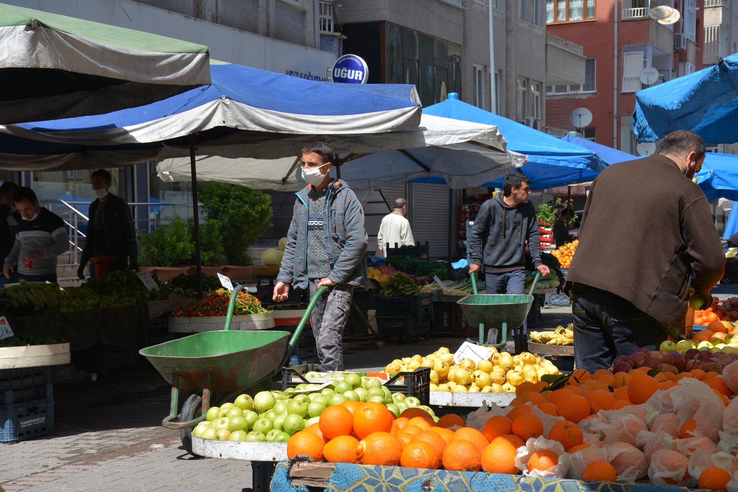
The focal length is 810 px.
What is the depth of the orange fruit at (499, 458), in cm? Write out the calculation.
Endpoints: (481, 454), (516, 453)
Real span ≈ 12.0 cm
Span in pixels = sqrt((516 - 481)^2 + (454 - 453)^2) = 35 px
Distance = focal length * real span / span in pixels = 810 * 12.0 / 35 = 277.7 cm
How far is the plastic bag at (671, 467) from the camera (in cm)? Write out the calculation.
Endpoints: (647, 474), (689, 474)
Real span ≈ 13.4 cm
Span in pixels = 689 - 647 = 42 px
Distance = focal length * real span / span in pixels = 810 * 13.4 / 42 = 258.4 cm
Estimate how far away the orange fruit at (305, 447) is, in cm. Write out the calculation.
Endpoints: (287, 445), (324, 445)
Real span ≈ 14.2 cm
Span in pixels = 324 - 287 = 37 px
Distance = focal length * real span / span in pixels = 810 * 14.2 / 37 = 310.9 cm
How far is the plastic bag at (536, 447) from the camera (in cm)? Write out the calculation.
Endpoints: (515, 458), (568, 458)
Real span ≈ 18.1 cm
Span in pixels = 568 - 515 = 53 px
Distance = focal length * real span / span in pixels = 810 * 18.1 / 53 = 276.6 cm
